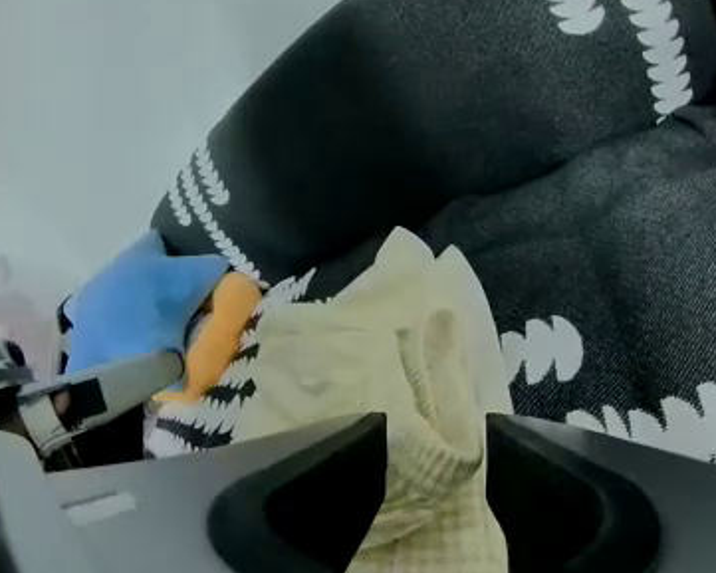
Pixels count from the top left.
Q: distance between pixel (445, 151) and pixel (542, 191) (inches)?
approx. 4.4in
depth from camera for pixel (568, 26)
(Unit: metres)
approx. 0.165m
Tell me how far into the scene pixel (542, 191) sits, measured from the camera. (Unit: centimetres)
approx. 23.8cm
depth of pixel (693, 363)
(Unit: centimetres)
approx. 8.1cm
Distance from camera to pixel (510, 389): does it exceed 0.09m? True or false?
true
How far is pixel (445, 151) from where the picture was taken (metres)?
approx. 0.288m
